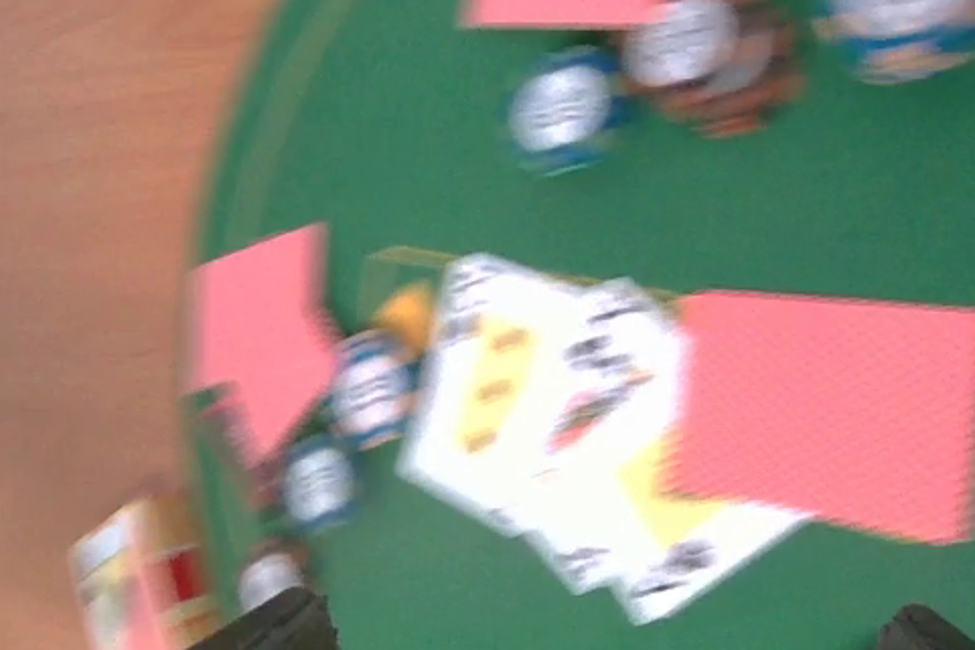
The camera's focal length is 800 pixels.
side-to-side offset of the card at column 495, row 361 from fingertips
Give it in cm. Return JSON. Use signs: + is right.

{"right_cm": -4.4}

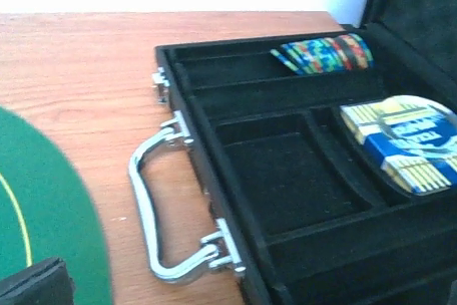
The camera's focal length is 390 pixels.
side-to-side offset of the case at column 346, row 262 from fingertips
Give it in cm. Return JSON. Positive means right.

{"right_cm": 4.3}

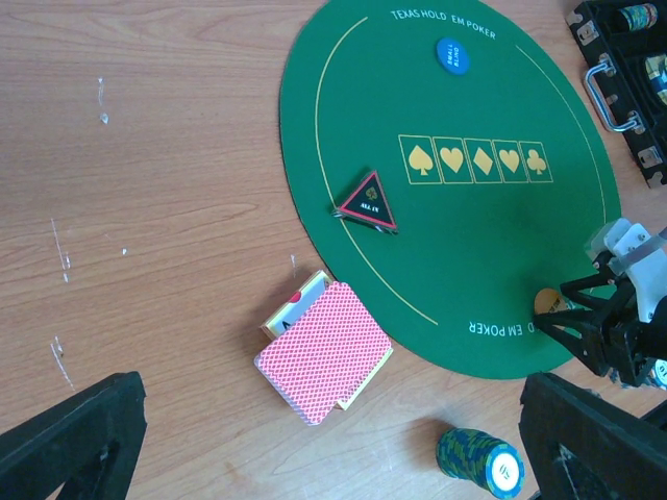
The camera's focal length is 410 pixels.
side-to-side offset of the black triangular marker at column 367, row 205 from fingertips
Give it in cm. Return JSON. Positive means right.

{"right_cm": 3.2}

